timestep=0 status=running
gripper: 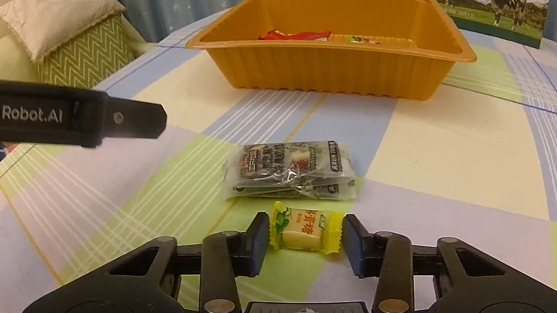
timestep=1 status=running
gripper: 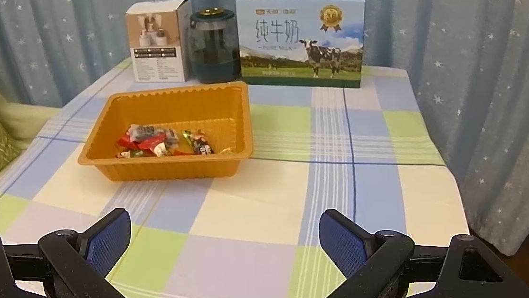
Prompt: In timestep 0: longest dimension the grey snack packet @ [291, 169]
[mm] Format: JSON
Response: {"result_mm": 84}

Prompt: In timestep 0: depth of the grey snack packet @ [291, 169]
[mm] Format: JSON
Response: {"result_mm": 186}

